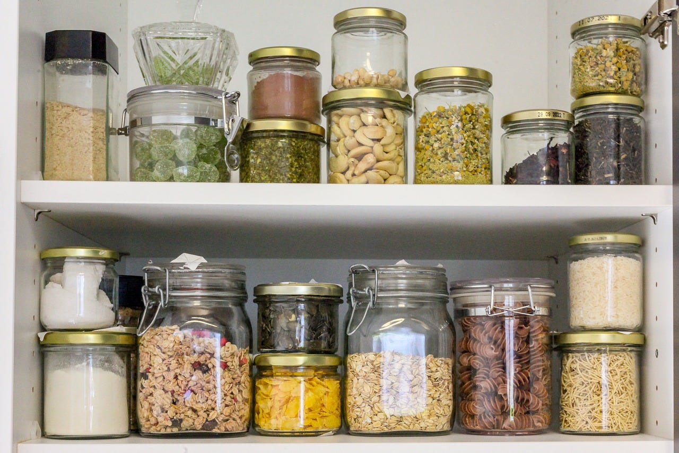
Are the camera and the glass storage jar at pixel (194, 351) more than 180 cm apart? Write 1 for yes and 0 for no. Answer: 0
how far away is the glass storage jar at pixel (194, 351) from the jar of green candy at pixel (182, 134)
In cm, please. Answer: 22.1 cm.
Give the depth of the jar of green candy at pixel (182, 134) relative to the camera. In cm, please. Answer: 112.6 cm.
